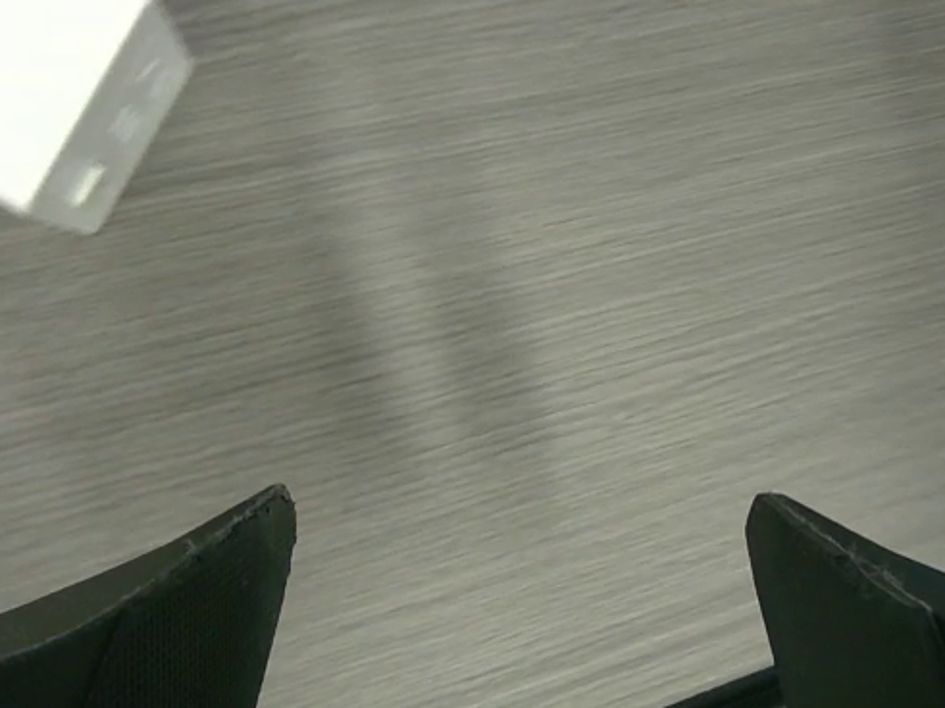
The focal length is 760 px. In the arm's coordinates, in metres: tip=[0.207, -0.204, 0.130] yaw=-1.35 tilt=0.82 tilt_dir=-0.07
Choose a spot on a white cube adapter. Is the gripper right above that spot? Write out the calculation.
White cube adapter: at (56, 56)
Spot straight below the gripper: (433, 434)
Error right in the picture ~ -0.093 m
Error up in the picture ~ 0.095 m
Picture right, in the arm's axes = (cos(yaw), sin(yaw)) = (cos(-1.35), sin(-1.35)) = (0.219, -0.976)
Picture up, in the arm's axes = (-sin(yaw), cos(yaw)) = (0.976, 0.219)
Move = error right * picture right + error up * picture up = -0.093 * (0.219, -0.976) + 0.095 * (0.976, 0.219) = (0.072, 0.112) m
Target = tip + move = (0.207, -0.204) + (0.072, 0.112) = (0.279, -0.092) m
Distance to move = sqrt(0.072**2 + 0.112**2) = 0.133 m
Lined up (within 0.02 m)? 0.133 >= 0.02, so no
